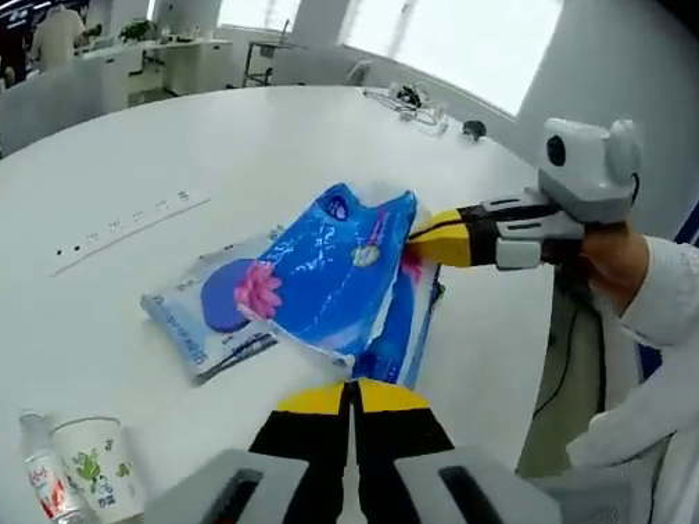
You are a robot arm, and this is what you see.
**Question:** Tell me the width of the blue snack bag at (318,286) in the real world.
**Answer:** 7.1 centimetres

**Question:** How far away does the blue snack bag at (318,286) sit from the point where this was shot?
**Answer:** 16.0 centimetres

